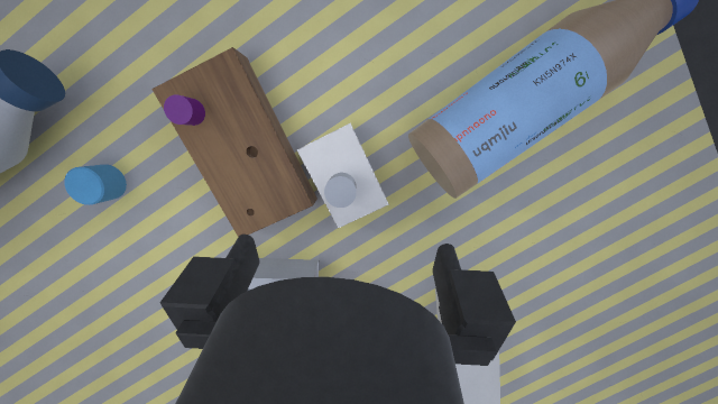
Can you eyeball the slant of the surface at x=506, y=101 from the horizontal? 25 degrees.
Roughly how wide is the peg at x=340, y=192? 2 cm.
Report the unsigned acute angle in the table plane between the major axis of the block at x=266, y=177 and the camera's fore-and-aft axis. 22 degrees.
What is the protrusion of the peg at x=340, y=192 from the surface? 2 cm.
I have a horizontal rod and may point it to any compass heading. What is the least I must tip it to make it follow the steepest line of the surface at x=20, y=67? 90 degrees.
